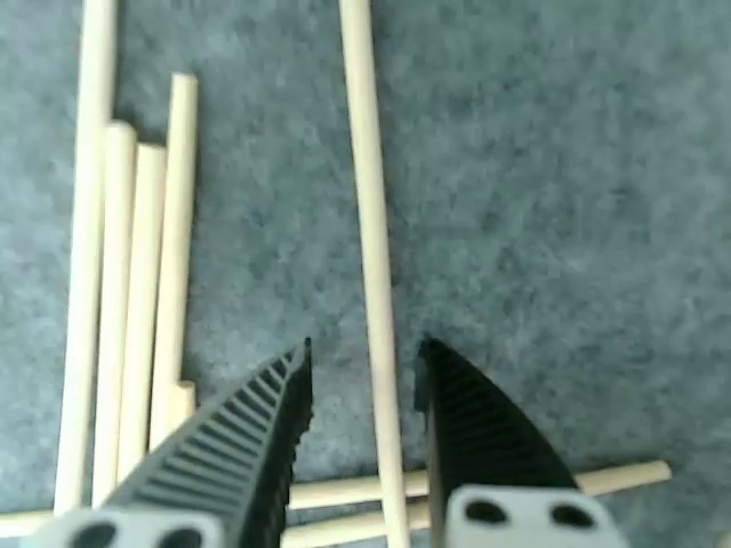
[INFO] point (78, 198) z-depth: 4.3 inches.
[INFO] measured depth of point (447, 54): 4.0 inches.
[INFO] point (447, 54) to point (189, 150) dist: 2.2 inches.
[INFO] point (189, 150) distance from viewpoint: 4.2 inches.
